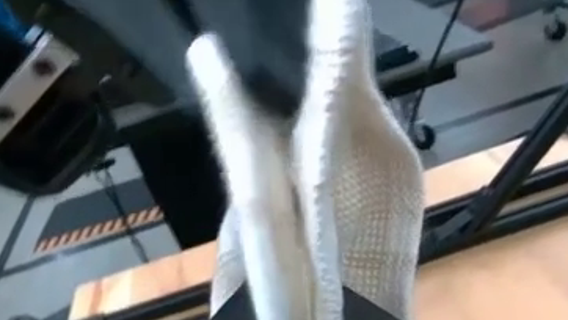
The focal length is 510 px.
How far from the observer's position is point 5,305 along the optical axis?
85.38 inches

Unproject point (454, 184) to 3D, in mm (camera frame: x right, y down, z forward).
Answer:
(230, 35, 710)

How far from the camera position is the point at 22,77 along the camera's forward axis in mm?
146

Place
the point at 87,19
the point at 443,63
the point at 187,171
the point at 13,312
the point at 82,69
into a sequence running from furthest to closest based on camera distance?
the point at 13,312 → the point at 187,171 → the point at 443,63 → the point at 82,69 → the point at 87,19

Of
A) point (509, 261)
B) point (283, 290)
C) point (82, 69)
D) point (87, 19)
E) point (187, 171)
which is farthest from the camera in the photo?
point (187, 171)

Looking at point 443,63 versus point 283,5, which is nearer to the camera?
point 283,5

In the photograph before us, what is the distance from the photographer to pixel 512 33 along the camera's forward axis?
311.1 cm

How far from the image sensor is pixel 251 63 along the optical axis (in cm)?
6.7

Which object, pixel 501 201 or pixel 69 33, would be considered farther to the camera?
pixel 501 201

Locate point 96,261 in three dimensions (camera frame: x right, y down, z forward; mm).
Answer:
(-882, 474, 2293)

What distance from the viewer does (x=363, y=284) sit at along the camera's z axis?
11.2 centimetres

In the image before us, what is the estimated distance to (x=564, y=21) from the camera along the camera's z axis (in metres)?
3.005

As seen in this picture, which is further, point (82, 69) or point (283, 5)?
point (82, 69)

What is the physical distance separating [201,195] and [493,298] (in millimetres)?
1073

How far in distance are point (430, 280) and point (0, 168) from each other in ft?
1.658

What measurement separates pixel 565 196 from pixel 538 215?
4.1cm

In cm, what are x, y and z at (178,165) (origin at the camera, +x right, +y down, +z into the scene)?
(-30.6, 1.7, 144.8)

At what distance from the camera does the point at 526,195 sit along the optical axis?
643 millimetres

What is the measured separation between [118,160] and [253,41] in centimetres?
331.2

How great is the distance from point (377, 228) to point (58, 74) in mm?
104

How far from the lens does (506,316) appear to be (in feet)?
1.658

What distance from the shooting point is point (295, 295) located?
75mm

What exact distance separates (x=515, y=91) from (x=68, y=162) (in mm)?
2655
